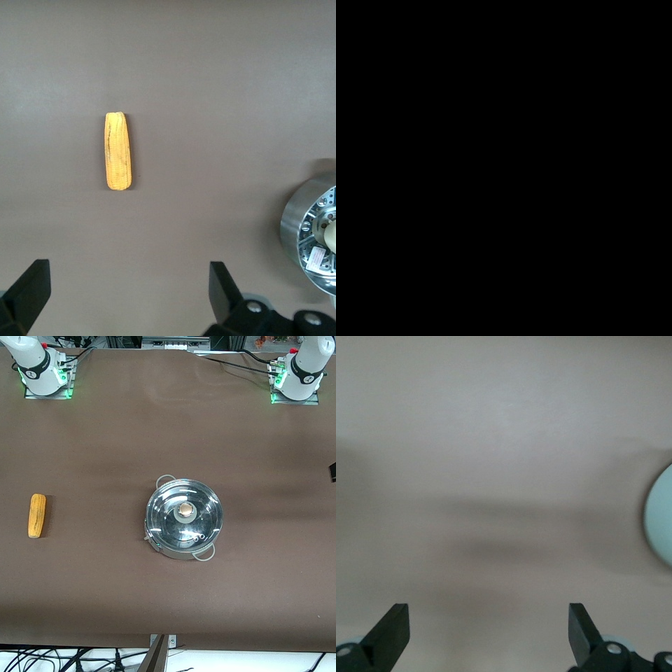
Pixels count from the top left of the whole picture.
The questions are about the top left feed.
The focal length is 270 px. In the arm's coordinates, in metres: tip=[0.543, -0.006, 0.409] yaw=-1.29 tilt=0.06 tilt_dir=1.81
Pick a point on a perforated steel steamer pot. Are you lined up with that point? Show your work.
Perforated steel steamer pot: pixel (295, 232)
Going straight down, the gripper lands at: (154, 175)
Offset right in the picture: about 0.265 m
Offset up in the picture: about -0.098 m
Picture right, in the arm's axes = (cos(yaw), sin(yaw)) = (cos(-1.29), sin(-1.29)) = (0.277, -0.961)
Picture up, in the arm's axes = (-sin(yaw), cos(yaw)) = (0.961, 0.277)
Move = offset right * picture right + offset up * picture up = 0.265 * (0.277, -0.961) + (-0.098) * (0.961, 0.277) = (-0.021, -0.282) m
Goal = tip + move = (0.543, -0.006) + (-0.021, -0.282) = (0.522, -0.288) m
Distance to move = sqrt((-0.021)^2 + (-0.282)^2) = 0.283 m
Lined up (within 0.02 m)? 0.283 >= 0.02, so no
